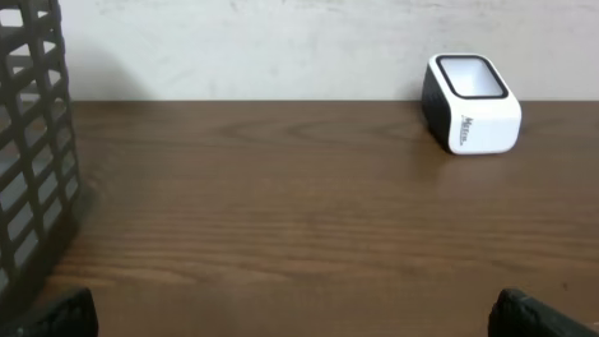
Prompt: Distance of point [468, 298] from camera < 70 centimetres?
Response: yes

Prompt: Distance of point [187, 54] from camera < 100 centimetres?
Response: yes

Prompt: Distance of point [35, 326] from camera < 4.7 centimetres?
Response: no

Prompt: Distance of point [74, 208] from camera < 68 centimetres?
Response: yes

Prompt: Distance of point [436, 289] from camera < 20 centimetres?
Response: no

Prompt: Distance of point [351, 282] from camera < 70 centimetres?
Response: yes

